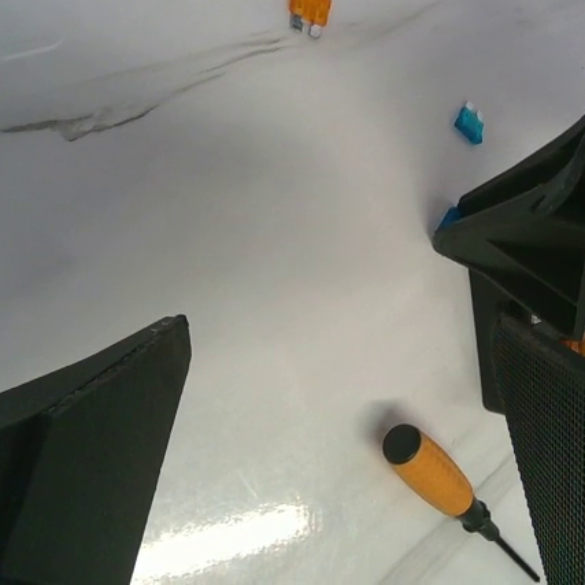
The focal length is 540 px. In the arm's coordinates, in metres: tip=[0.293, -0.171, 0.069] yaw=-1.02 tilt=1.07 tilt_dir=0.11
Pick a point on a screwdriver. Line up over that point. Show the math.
Screwdriver: pixel (429, 471)
Spot straight below the gripper: (219, 312)
Offset right in the picture ≈ 0.087 m
Offset up in the picture ≈ -0.071 m
Picture right, in the arm's axes = (cos(yaw), sin(yaw)) = (cos(-1.02), sin(-1.02)) = (0.523, -0.852)
Picture up, in the arm's axes = (-sin(yaw), cos(yaw)) = (0.852, 0.523)
Move = offset right · picture right + offset up · picture up = 0.087 · (0.523, -0.852) + (-0.071) · (0.852, 0.523) = (-0.015, -0.111) m
New position = tip + move = (0.293, -0.171) + (-0.015, -0.111) = (0.278, -0.282) m
Distance to move = √((-0.015)² + (-0.111)²) = 0.112 m
Lined up before moving (within 0.02 m)? 0.112 ≥ 0.02, so no
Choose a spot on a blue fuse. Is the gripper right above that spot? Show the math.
Blue fuse: pixel (469, 122)
Spot straight below the gripper: (219, 312)
Offset right in the picture ≈ 0.137 m
Offset up in the picture ≈ 0.094 m
Picture right, in the arm's axes = (cos(yaw), sin(yaw)) = (cos(-1.02), sin(-1.02)) = (0.523, -0.852)
Picture up, in the arm's axes = (-sin(yaw), cos(yaw)) = (0.852, 0.523)
Move = offset right · picture right + offset up · picture up = 0.137 · (0.523, -0.852) + 0.094 · (0.852, 0.523) = (0.152, -0.068) m
New position = tip + move = (0.293, -0.171) + (0.152, -0.068) = (0.445, -0.239) m
Distance to move = √(0.152² + (-0.068)²) = 0.167 m
Lined up (within 0.02 m)? 0.167 ≥ 0.02, so no
